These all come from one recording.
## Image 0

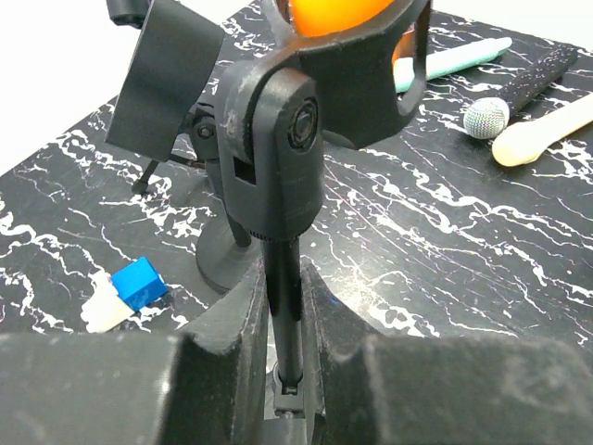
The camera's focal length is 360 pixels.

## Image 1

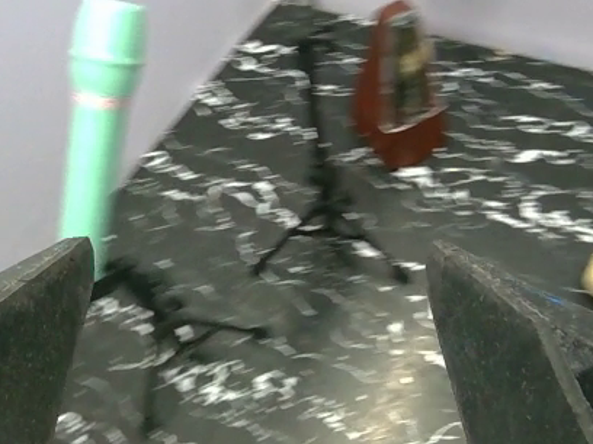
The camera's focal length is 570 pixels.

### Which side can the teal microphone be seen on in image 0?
right

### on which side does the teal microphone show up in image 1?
left

